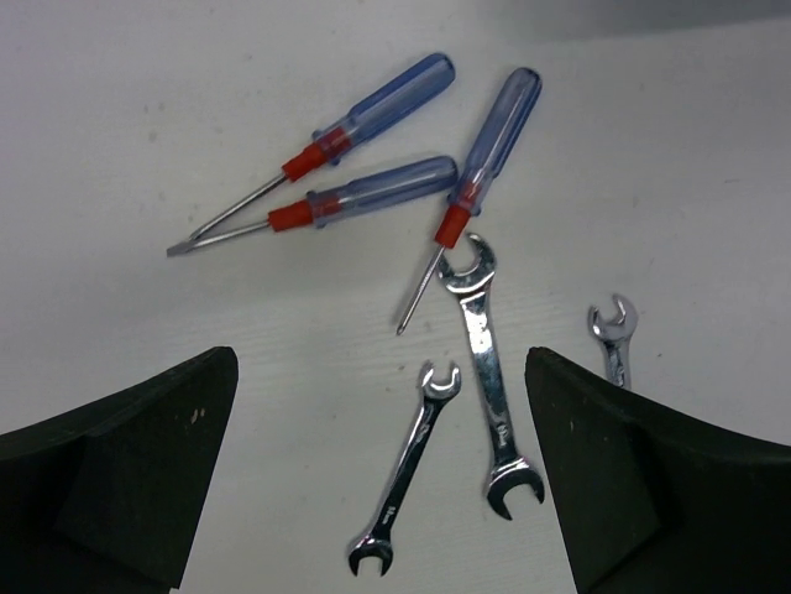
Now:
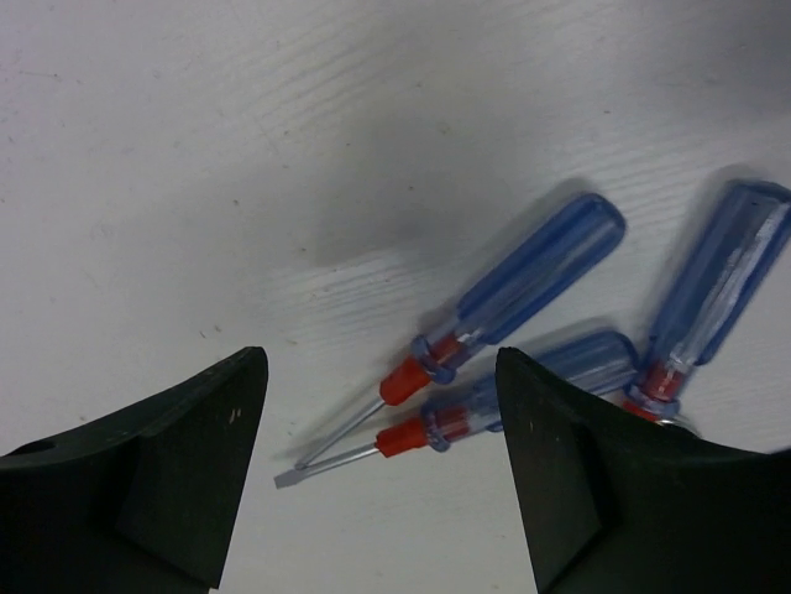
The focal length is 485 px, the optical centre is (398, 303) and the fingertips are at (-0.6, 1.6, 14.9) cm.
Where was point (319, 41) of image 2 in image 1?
out of view
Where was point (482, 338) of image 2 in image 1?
[360, 135]
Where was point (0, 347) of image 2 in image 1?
out of view
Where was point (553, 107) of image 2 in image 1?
out of view
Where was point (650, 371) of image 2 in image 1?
[465, 184]
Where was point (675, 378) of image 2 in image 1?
[477, 188]
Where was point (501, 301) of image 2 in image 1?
[377, 112]
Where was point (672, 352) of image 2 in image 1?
[478, 172]
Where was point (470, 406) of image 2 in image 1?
[346, 194]
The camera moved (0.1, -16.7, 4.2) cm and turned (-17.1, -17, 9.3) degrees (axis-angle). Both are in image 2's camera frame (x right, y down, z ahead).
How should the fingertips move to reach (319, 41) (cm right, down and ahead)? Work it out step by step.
In image 1: out of view, so can't triangulate
Depth by eye ≈ 13.9 cm
Right of the camera = (x − centre x) × depth ÷ focal length = (319 − 398) × 13.9 ÷ 485 = -2.3 cm
Down from the camera = (y − centre y) × depth ÷ focal length = (41 − 303) × 13.9 ÷ 485 = -7.5 cm
Offset = (right, down, depth) − fingertips = (-2.3, -7.5, 13.9) − (-0.6, 1.6, 14.9) = (-1.7, -9.1, -1.0) cm
Between the fingers? no
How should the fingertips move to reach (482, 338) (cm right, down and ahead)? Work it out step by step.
In image 1: (360, 135)
Lens distortion: small
Corrected for the turn = (360, 135) rotated by (17.1, 17, -9.3) degrees = (467, -58)
Parallax in y = -58 − 338 = -396 px
Pixels from centre = -58 − 303 = -361 px
Depth = (focal length × move down − pixels from centre × move ahead) ÷ parallax = (485 × (-16.7) − (-361) × 4.2) ÷ (-396) = (-8099.5 − (-1516.2)) ÷ (-396) = -6583.3 ÷ (-396) = 16.6 cm
Right of the camera = (x − centre x) × depth ÷ focal length = (482 − 398) × 16.6 ÷ 485 = 2.9 cm
Down from the camera = (y − centre y) × depth ÷ focal length = (338 − 303) × 16.6 ÷ 485 = 1.2 cm
Offset = (right, down, depth) − fingertips = (2.9, 1.2, 16.6) − (-0.6, 1.6, 14.9) = (3.5, -0.4, 1.7) cm
Between the fingers? maybe
